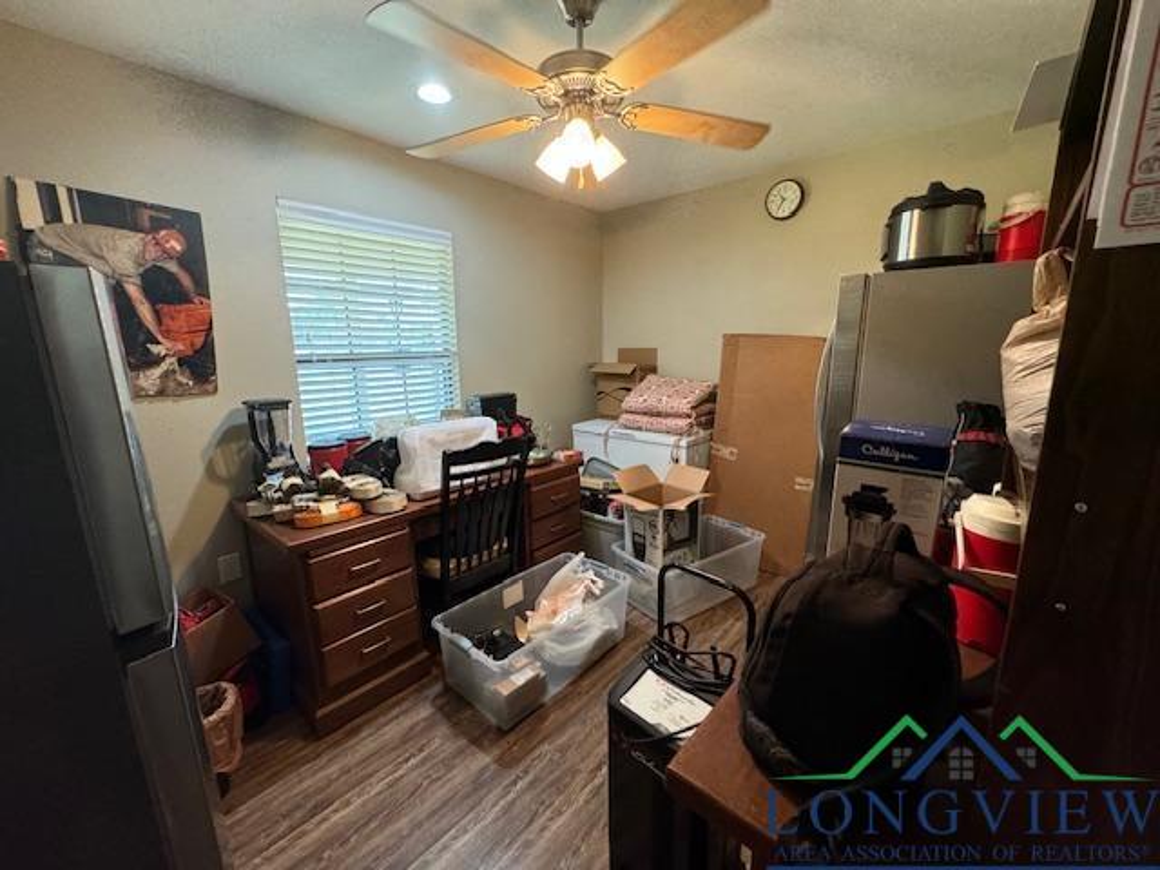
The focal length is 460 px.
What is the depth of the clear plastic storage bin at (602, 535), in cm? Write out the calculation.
Opposite edges: (602, 515), (602, 563)
Physical span ≈ 28.6 cm
Span in the image = 563 − 515 = 48 px
Distance from the camera = focal length × physical span ÷ span in the image = 460 × 28.6 ÷ 48 = 274.1 cm
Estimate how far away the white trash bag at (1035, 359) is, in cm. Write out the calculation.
Opposite edges: (1061, 249), (1022, 467)
Physical span ≈ 37.9 cm
Span in the image = √((1061 − 1022)² + (467 − 249)²) = 221 px
Distance from the camera = focal length × physical span ÷ span in the image = 460 × 37.9 ÷ 221 = 78.9 cm
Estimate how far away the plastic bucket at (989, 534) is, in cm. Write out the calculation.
Opposite edges: (989, 494), (989, 571)
Physical span ≈ 12.9 cm
Span in the image = 571 − 494 = 77 px
Distance from the camera = focal length × physical span ÷ span in the image = 460 × 12.9 ÷ 77 = 77.1 cm
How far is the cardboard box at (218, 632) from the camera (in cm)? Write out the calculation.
Opposite edges: (201, 590), (226, 678)
Physical span ≈ 33.5 cm
Span in the image = √((226 − 201)² + (678 − 590)²) = 91 px
Distance from the camera = focal length × physical span ÷ span in the image = 460 × 33.5 ÷ 91 = 169.3 cm
